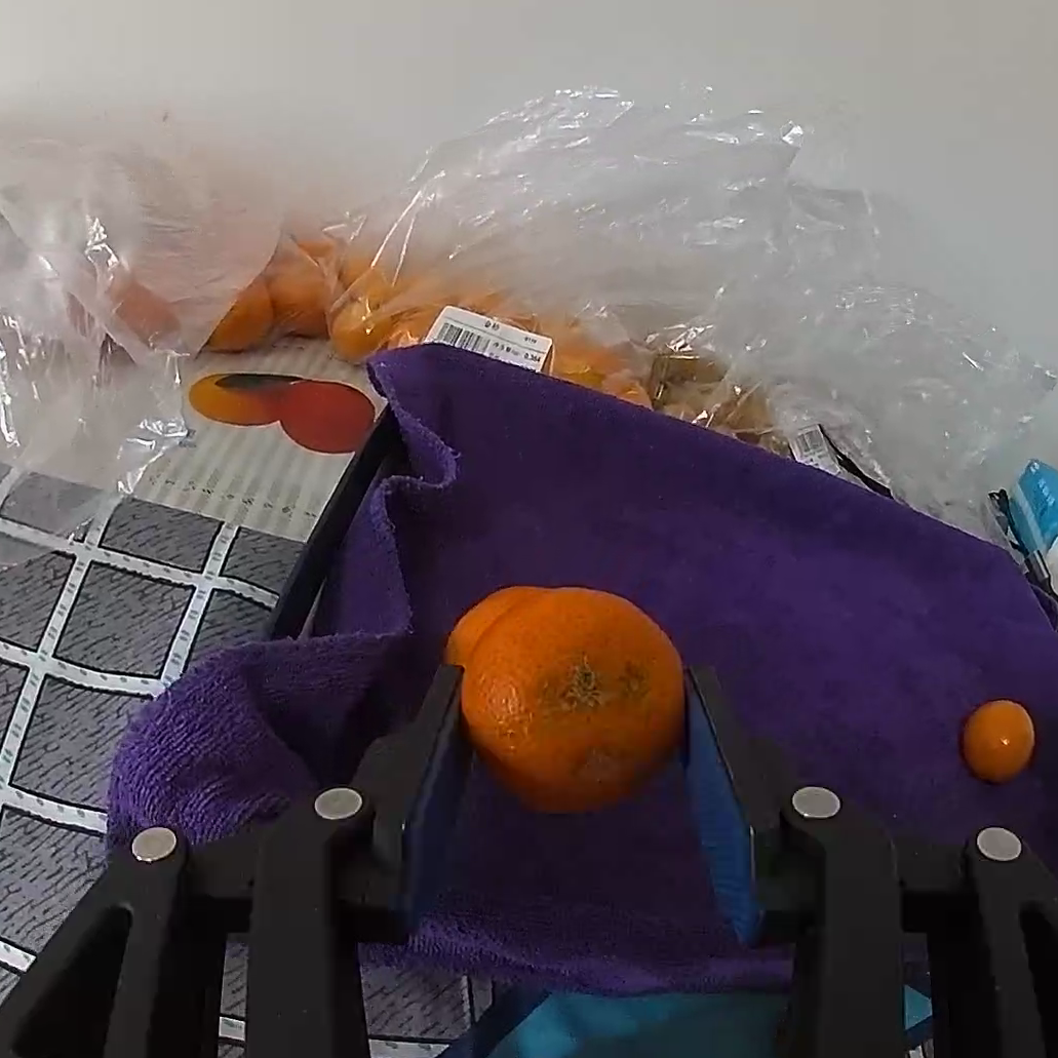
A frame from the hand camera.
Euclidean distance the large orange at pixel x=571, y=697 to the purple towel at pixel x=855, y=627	19.5 cm
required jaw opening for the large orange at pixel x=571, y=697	3.9 cm
